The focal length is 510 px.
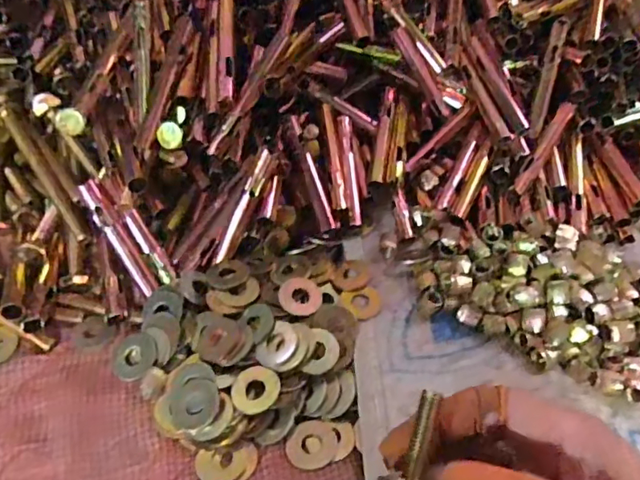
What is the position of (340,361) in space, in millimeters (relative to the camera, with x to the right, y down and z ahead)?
(11, 65, 276)

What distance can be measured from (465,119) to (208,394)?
0.832 feet

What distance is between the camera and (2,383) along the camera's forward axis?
0.905 feet

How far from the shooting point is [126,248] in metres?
0.310

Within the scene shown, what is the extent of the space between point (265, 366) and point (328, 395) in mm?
36

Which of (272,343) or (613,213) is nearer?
(272,343)

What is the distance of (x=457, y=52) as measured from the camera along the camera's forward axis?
0.368 m

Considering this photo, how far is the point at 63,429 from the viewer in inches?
10.13

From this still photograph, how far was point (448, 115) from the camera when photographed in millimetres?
374

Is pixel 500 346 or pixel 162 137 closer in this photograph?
pixel 500 346

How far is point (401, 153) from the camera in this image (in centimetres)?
34.8

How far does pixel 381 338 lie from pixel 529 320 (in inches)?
3.23

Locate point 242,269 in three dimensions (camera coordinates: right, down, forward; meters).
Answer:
(-0.046, 0.018, 0.311)

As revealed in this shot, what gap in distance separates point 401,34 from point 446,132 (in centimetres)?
7.5

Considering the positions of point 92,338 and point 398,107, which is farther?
point 398,107

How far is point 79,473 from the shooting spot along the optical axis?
243 mm

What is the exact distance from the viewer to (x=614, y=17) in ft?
1.248

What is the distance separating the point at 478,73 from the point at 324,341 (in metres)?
0.225

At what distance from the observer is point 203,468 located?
24.7 centimetres

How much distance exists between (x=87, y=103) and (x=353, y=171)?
176 mm

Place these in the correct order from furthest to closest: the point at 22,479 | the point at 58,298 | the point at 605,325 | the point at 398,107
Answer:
1. the point at 398,107
2. the point at 58,298
3. the point at 605,325
4. the point at 22,479

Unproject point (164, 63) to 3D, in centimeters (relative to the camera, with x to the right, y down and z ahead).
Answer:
(-9.6, -11.0, 32.3)

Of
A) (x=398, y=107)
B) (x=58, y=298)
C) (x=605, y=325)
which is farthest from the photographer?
(x=398, y=107)
